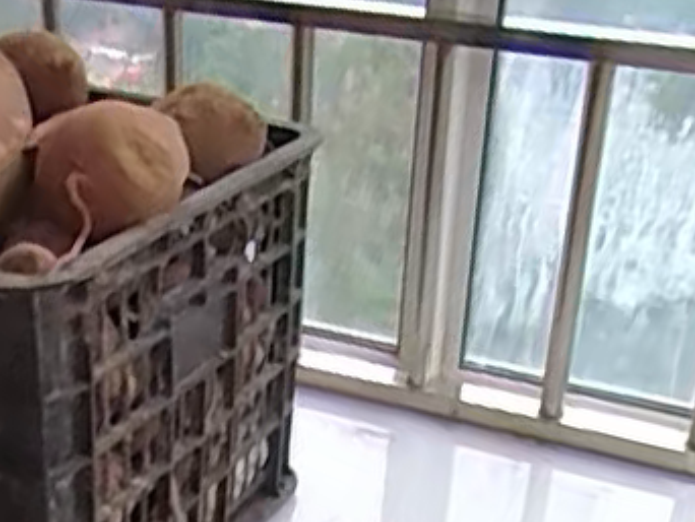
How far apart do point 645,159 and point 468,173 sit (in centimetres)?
15.1

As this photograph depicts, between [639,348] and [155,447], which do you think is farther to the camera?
[639,348]

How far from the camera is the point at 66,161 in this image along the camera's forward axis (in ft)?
2.08

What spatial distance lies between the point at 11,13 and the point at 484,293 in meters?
0.52

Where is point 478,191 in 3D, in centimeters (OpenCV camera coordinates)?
(11.9, -6.3, 107.6)

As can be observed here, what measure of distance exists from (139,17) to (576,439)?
57.3 centimetres

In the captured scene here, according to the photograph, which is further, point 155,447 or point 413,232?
point 413,232

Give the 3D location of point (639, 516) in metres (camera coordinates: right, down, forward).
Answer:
(0.246, 0.216, 0.995)

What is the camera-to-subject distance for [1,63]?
0.69 meters

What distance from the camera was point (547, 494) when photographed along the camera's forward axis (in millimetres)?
1004

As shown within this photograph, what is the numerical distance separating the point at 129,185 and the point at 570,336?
52.0 cm

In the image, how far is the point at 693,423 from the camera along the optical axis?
1.01 m

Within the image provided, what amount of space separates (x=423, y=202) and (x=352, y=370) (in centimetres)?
17.7

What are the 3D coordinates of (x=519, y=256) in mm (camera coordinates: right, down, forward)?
(153, -3, 1055)

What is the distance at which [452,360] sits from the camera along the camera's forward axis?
43.06 inches

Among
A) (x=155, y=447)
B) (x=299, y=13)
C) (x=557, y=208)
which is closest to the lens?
(x=155, y=447)

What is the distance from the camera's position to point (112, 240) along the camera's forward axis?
625 millimetres

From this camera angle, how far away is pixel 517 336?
3.698ft

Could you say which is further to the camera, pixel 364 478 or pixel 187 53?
pixel 187 53

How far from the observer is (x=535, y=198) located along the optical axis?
1.04 m

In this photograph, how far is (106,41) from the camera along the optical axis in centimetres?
119.4

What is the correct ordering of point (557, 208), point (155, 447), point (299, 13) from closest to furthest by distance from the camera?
point (155, 447) → point (299, 13) → point (557, 208)

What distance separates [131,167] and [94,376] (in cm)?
11.9
